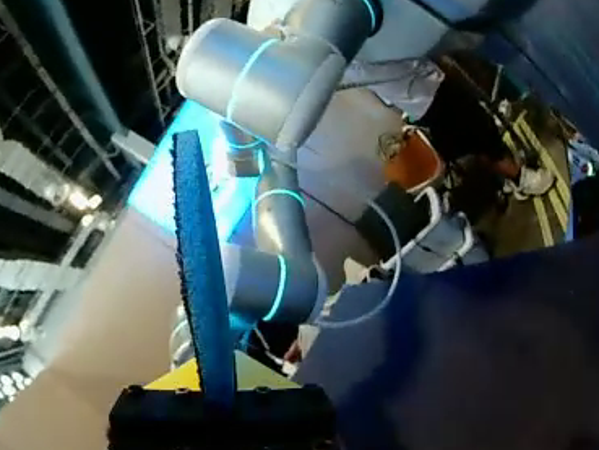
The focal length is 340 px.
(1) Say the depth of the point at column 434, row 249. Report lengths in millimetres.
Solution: About 1531 millimetres.
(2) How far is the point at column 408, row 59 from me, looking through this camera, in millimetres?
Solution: Somewhere near 527 millimetres.
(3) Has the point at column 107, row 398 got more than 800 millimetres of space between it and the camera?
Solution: Yes.
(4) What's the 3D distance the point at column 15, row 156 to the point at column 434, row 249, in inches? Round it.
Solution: That's roughly 221 inches.
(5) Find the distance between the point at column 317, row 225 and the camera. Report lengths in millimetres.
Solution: 2217 millimetres from the camera.
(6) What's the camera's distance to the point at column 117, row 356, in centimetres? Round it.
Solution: Maybe 204 centimetres.
